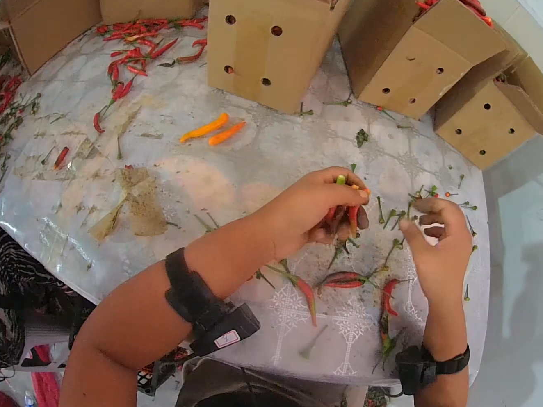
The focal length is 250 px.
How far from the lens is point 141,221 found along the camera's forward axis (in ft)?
0.824

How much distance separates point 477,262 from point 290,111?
415 millimetres

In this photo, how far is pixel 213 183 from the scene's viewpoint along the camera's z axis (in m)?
0.303

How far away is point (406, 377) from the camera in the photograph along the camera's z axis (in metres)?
0.211

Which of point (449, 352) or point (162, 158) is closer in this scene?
point (449, 352)

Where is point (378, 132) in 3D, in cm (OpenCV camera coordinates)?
(17.9, -12.3, 38.8)

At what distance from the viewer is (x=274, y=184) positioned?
31.4 cm

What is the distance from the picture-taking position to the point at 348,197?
22.3 cm

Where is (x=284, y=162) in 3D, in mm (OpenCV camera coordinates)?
(16, -54, 330)

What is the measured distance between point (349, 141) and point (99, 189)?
1.211ft

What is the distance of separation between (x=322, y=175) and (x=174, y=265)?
6.57 inches

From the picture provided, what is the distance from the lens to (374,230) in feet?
1.046

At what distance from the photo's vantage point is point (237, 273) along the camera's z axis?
213mm

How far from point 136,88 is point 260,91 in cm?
21.6

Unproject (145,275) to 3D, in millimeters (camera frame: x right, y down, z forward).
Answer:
(-115, 62, 200)

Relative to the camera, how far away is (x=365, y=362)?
0.246 metres

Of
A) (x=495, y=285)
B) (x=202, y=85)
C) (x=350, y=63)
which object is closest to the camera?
(x=202, y=85)

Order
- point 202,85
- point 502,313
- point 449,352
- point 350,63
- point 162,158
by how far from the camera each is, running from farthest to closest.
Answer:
1. point 502,313
2. point 350,63
3. point 202,85
4. point 162,158
5. point 449,352

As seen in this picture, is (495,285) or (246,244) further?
(495,285)

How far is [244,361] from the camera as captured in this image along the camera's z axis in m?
0.236

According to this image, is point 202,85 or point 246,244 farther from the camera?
point 202,85

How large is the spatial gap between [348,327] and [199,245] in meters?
0.194

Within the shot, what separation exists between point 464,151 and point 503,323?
564mm
